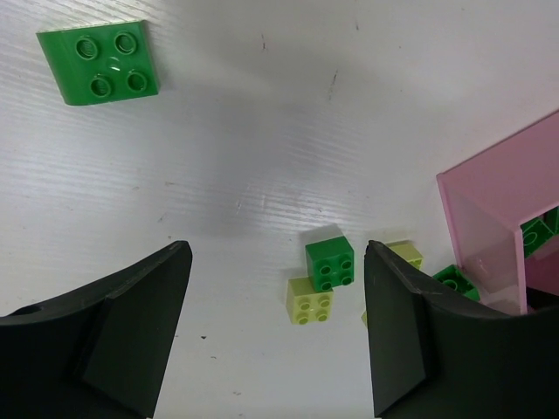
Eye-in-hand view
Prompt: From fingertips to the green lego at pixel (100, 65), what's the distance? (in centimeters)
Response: 11.0 cm

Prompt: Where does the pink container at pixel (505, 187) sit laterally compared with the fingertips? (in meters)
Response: right by 0.149 m

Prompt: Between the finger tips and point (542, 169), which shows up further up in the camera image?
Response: point (542, 169)

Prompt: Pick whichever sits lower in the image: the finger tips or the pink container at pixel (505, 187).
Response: the finger tips

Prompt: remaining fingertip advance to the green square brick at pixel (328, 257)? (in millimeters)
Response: 49 mm

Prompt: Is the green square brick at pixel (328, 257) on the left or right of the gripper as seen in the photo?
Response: right

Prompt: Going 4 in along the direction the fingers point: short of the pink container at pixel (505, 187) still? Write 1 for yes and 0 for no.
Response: 0

